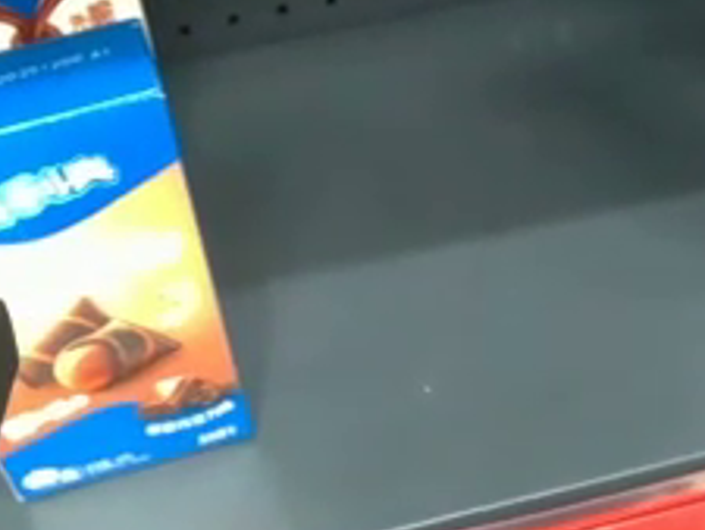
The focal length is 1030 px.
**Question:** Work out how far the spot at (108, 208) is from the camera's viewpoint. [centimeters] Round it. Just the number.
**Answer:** 28

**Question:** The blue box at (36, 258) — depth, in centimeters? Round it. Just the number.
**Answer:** 28

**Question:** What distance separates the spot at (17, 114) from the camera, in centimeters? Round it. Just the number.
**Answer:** 26

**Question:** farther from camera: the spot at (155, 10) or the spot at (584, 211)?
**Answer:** spot at (155, 10)

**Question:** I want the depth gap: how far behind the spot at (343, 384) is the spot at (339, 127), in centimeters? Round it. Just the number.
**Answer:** 11

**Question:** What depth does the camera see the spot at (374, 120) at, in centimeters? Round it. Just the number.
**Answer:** 49

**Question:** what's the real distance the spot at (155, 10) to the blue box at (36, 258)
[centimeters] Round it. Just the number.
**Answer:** 26

